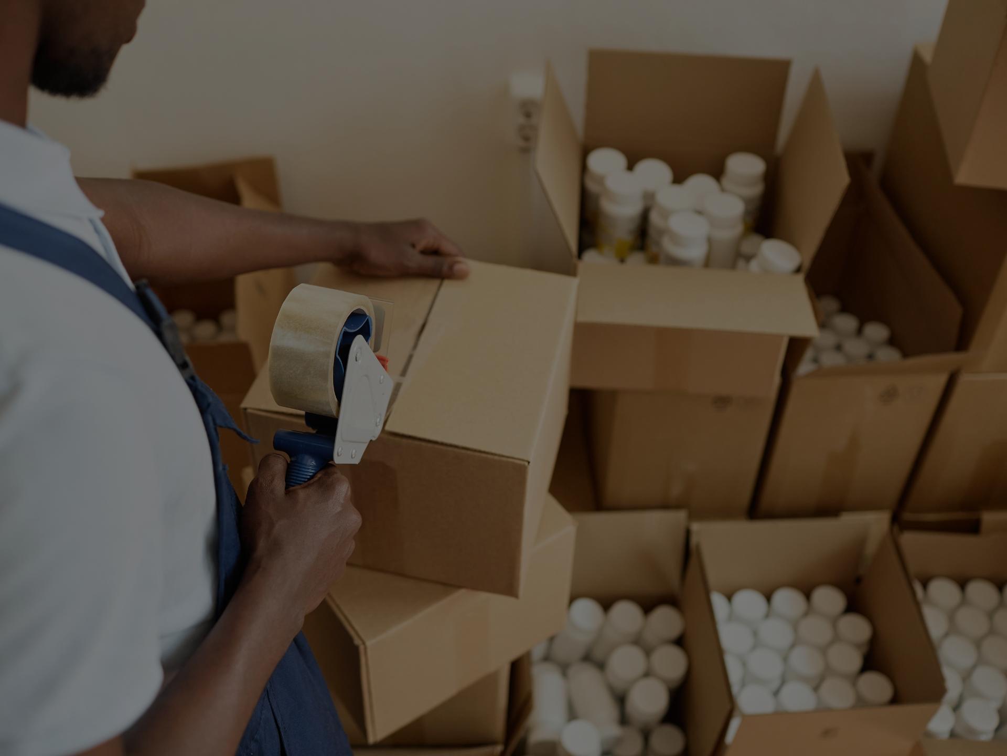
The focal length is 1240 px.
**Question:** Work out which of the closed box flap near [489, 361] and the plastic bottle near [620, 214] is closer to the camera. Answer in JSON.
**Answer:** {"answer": "closed box flap"}

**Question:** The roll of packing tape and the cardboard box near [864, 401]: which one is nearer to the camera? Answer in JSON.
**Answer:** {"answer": "roll of packing tape"}

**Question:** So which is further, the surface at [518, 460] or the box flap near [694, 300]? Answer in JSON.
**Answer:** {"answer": "box flap near [694, 300]"}

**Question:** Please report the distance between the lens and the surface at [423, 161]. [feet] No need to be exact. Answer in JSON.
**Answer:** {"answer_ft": 6}

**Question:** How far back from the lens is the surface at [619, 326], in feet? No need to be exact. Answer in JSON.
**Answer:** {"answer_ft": 5}

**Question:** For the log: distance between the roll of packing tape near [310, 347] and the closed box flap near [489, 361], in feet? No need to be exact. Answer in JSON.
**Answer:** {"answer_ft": 1}

